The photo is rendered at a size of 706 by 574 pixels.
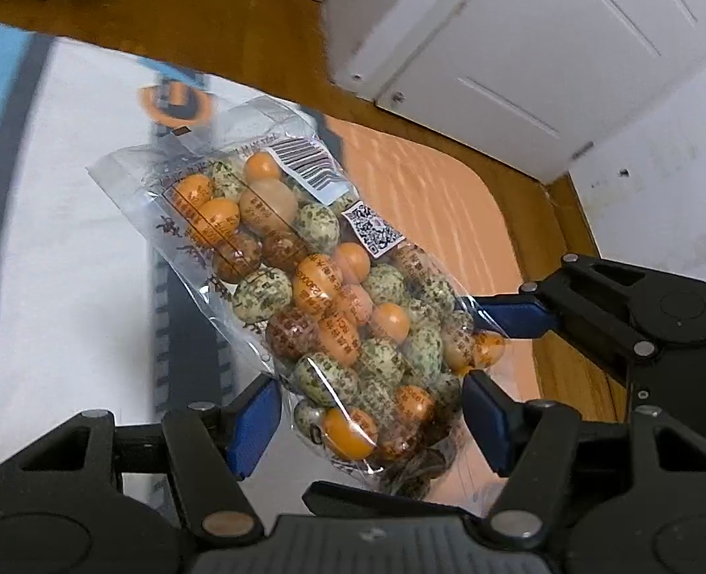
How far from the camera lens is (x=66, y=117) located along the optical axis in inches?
14.81

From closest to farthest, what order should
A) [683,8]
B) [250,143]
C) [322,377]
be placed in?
[322,377] → [250,143] → [683,8]

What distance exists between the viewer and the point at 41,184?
1.109ft

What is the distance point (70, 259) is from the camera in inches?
12.94

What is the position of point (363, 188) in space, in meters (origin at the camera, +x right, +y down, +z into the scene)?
(0.012, -0.109, 0.535)

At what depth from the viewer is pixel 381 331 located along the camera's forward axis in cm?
15.7

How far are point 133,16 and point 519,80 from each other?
1135 millimetres

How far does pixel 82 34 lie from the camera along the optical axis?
0.932 meters

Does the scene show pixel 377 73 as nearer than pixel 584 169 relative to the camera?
Yes

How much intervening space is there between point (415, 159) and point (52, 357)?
1.576ft

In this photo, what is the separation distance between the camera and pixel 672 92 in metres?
1.362

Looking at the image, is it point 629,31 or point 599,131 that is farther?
point 599,131

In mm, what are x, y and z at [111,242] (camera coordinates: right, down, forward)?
(-190, -33, 352)

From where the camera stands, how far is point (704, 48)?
1185mm

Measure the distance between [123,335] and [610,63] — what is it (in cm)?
155.4

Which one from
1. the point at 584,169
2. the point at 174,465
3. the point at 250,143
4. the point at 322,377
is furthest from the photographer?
the point at 584,169

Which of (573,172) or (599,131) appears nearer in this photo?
(599,131)

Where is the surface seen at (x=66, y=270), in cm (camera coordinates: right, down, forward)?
(-21.5, -1.0, 32.3)

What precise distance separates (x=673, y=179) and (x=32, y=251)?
1.738 m

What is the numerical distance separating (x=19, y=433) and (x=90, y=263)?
0.459ft

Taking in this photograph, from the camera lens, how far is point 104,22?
3.241ft

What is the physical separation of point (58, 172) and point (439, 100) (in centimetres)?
127.1

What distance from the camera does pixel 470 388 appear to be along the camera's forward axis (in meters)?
0.131
